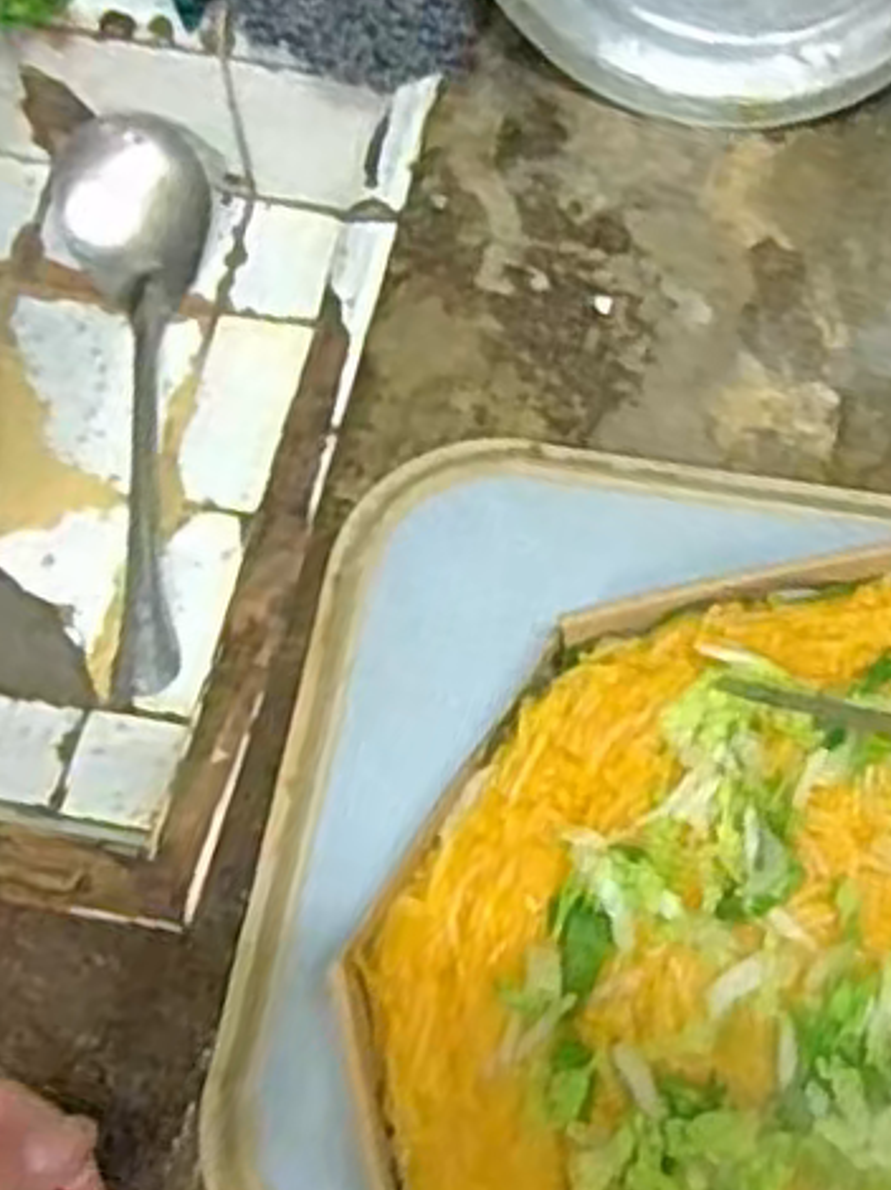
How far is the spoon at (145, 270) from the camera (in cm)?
73.0
